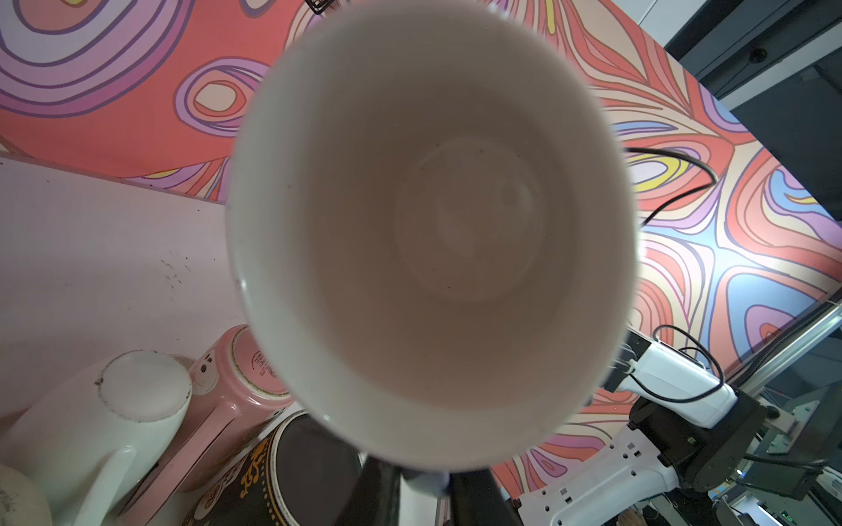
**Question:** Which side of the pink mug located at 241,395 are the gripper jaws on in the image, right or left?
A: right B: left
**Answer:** A: right

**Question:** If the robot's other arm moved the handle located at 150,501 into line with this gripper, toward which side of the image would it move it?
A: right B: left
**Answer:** A: right

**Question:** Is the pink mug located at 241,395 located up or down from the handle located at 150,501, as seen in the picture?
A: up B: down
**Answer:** A: up

